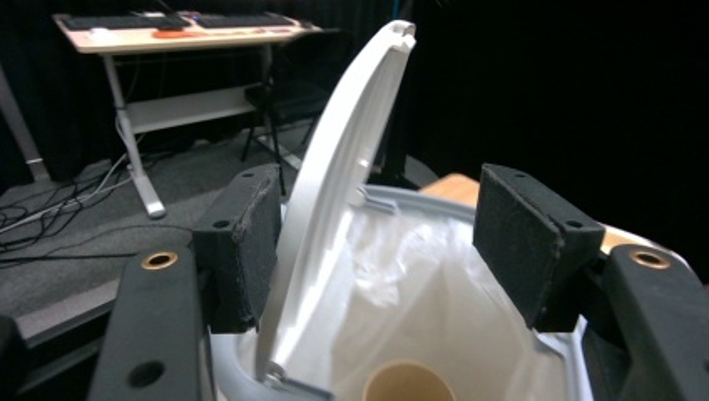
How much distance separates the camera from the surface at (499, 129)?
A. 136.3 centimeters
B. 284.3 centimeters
A. 136.3 centimeters
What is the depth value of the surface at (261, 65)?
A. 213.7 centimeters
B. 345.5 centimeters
A. 213.7 centimeters
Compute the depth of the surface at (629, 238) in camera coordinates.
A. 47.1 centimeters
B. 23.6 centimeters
A. 47.1 centimeters
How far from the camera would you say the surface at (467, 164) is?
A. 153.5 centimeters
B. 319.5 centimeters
A. 153.5 centimeters
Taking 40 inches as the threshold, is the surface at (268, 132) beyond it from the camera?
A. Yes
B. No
A. Yes
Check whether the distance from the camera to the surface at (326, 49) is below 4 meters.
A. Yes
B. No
A. Yes
